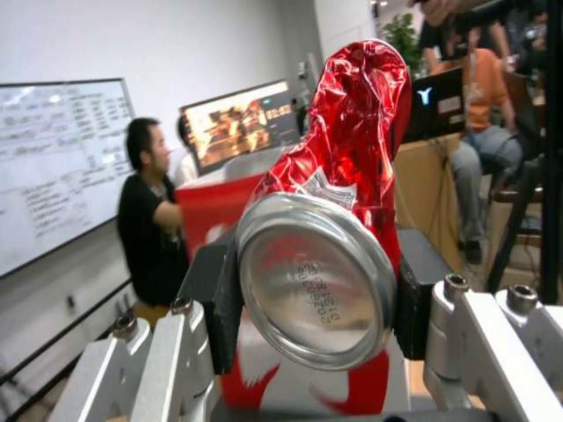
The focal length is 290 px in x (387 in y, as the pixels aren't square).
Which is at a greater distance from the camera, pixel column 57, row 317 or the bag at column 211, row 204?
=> pixel column 57, row 317
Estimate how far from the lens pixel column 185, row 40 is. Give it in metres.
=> 3.216 metres
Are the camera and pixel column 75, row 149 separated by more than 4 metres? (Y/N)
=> N
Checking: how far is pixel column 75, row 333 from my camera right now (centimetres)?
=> 219.9 centimetres
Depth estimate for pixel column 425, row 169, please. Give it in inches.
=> 58.2 inches
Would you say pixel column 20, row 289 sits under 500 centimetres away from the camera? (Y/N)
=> Y
